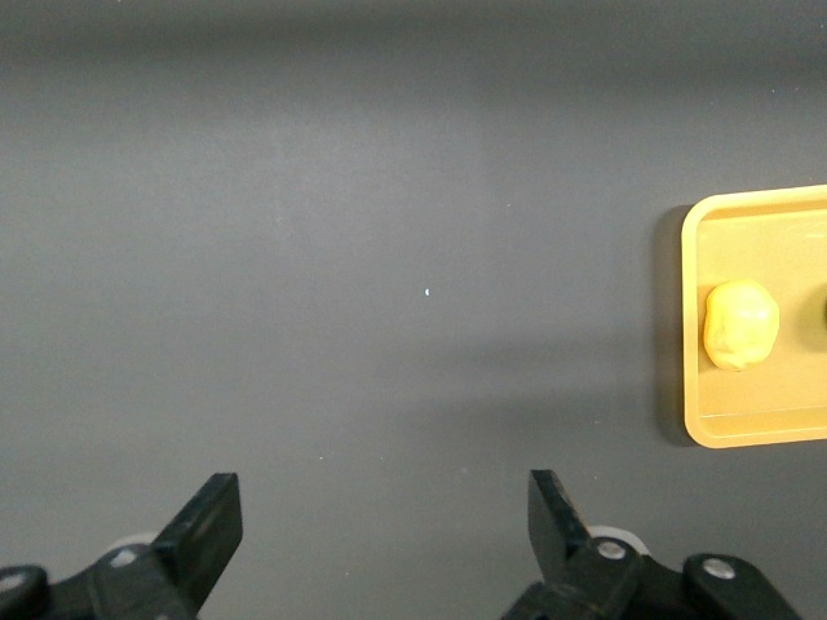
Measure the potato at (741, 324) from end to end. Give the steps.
True size ≈ 8.9 cm
Edge pixels: (741, 280), (741, 370)
Size in pixels = 370 − 280 = 90 px
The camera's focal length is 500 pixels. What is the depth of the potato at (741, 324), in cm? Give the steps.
Distance from the camera = focal length × true size / size in pixels = 500 × 8.9 / 90 = 49.4 cm
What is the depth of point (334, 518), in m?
0.563
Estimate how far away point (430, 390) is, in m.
0.544
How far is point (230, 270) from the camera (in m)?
0.527
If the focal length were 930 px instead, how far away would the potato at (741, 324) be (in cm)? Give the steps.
Distance from the camera = focal length × true size / size in pixels = 930 × 8.9 / 90 = 92.0 cm
